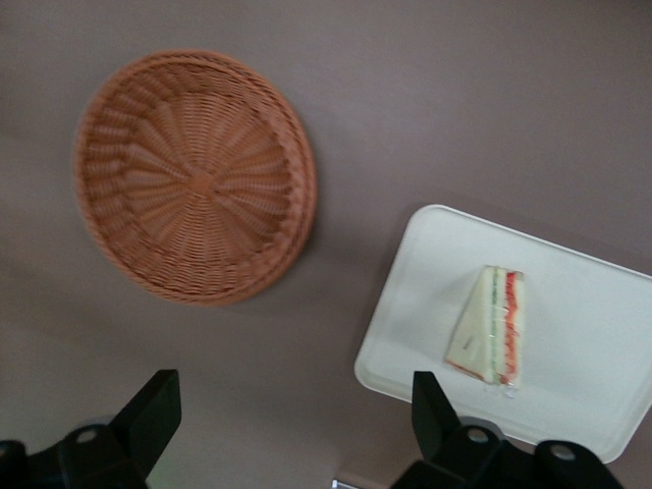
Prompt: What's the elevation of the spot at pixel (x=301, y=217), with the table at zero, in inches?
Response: 1.8 inches

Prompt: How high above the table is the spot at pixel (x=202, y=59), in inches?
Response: 2.2 inches

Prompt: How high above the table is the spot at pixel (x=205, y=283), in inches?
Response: 1.3 inches

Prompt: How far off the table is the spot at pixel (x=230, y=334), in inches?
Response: 0.0 inches

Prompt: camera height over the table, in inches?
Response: 19.6 inches

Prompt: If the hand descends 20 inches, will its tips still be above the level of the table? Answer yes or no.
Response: No

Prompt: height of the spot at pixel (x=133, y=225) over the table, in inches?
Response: 0.6 inches

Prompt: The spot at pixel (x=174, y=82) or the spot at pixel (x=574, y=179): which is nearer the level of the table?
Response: The spot at pixel (x=574, y=179)

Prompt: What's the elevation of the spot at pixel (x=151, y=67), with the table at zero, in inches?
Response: 2.0 inches

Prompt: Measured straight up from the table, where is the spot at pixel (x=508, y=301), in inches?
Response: 1.4 inches

